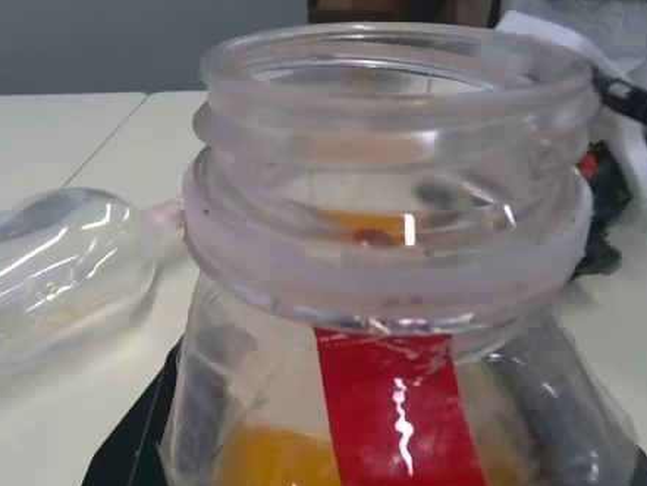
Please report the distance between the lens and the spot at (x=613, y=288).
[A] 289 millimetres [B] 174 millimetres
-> [A]
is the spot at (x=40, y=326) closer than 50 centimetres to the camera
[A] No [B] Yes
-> [B]
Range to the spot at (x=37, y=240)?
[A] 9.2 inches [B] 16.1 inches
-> [A]
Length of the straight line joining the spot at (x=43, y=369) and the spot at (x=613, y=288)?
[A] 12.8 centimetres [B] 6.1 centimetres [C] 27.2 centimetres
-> [C]
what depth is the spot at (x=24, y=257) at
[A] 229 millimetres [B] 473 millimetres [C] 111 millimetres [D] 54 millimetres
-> [A]
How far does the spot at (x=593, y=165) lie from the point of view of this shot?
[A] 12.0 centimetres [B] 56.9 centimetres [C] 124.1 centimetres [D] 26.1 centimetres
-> [D]
